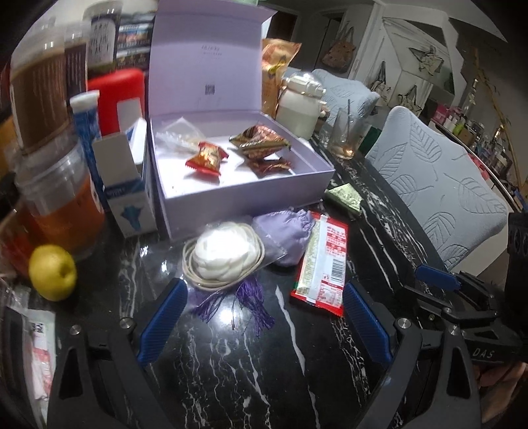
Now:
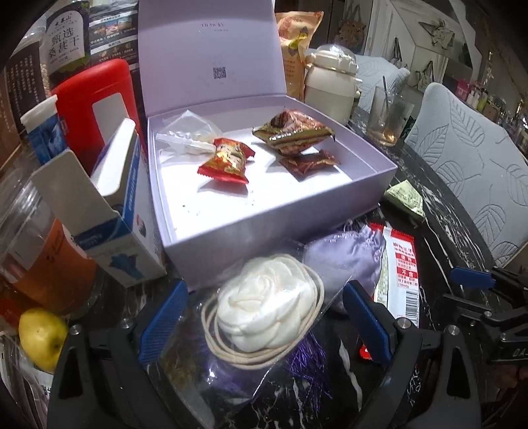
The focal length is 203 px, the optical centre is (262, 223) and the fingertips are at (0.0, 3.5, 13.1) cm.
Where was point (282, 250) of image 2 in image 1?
[238, 220]
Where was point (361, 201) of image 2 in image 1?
[302, 193]
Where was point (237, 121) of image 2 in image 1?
[218, 130]
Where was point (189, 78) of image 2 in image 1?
[186, 91]
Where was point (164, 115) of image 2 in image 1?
[164, 119]
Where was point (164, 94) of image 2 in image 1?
[165, 101]
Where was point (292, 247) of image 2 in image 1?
[246, 220]
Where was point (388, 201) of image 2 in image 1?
[330, 198]
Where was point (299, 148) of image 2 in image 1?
[262, 155]
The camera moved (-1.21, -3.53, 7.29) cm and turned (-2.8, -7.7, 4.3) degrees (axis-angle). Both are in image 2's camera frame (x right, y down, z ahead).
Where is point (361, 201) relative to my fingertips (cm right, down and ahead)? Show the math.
In image 1: (302, 193)
Lens distortion: too large to triangulate
Depth by eye: about 17.6 cm
Right of the camera: about 9.4 cm
Down from the camera: about -2.1 cm
From the fingertips = (right, down, depth) - fingertips = (9.4, -2.1, 17.6) - (0.0, 3.5, 13.1) = (9.4, -5.6, 4.5) cm
Between the fingers? no
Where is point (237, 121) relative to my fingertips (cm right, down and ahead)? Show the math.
In image 1: (218, 130)
Lens distortion: small
Without the rotation = (218, 130) rotated by (2.8, 7.7, -4.3) degrees = (238, 123)
Disparity in y = 123 - 121 = 2 px, too small to triangulate
Depth by eye: about 28.3 cm
Right of the camera: about -3.9 cm
Down from the camera: about -15.6 cm
From the fingertips = (right, down, depth) - fingertips = (-3.9, -15.6, 28.3) - (0.0, 3.5, 13.1) = (-3.9, -19.1, 15.2) cm
Between the fingers? no
